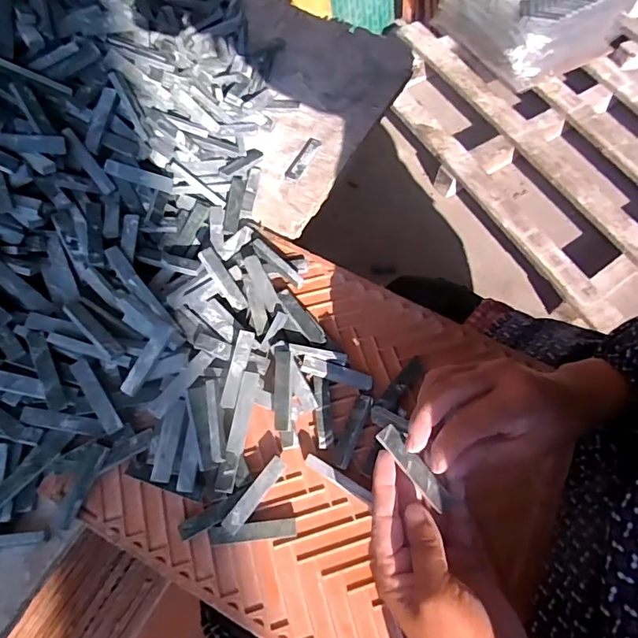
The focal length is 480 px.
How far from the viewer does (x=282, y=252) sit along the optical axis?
1.558ft

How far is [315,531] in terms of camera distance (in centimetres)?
37.2

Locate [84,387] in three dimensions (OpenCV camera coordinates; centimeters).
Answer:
(-18.3, 5.4, 37.9)

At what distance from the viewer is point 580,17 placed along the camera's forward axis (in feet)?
3.543

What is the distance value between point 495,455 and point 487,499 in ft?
0.304

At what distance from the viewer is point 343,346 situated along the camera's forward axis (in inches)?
17.29

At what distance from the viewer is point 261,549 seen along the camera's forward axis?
1.205 ft

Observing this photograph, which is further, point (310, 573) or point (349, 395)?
point (349, 395)

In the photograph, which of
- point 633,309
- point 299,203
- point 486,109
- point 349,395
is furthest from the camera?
point 486,109

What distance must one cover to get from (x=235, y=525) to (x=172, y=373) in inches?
4.97

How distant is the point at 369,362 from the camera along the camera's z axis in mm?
433

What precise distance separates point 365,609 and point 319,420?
140mm

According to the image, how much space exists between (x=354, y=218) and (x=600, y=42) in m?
0.787

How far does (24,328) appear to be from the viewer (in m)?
0.378

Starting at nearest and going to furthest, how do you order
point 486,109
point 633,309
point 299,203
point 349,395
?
point 349,395 → point 299,203 → point 633,309 → point 486,109

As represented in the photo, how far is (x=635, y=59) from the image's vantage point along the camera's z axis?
128.8 cm

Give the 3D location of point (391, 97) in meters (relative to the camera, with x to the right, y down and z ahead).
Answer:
(0.087, -0.264, 0.578)

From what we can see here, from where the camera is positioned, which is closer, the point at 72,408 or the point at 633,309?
the point at 72,408

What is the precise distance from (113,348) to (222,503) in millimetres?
148

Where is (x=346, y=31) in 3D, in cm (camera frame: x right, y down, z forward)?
(3.6, -37.8, 63.9)

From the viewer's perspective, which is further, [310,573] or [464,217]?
[464,217]

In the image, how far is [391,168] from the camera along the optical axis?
1.118 metres

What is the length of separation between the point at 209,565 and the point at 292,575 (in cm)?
6.2
